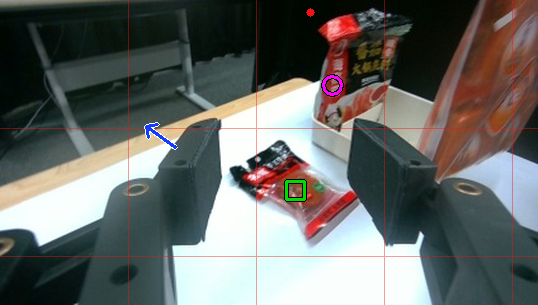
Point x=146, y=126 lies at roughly 6 ft from the camera.
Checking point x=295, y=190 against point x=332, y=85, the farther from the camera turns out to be point x=332, y=85.
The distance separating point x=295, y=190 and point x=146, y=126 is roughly 5 ft.
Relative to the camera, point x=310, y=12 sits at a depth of 5 ft.
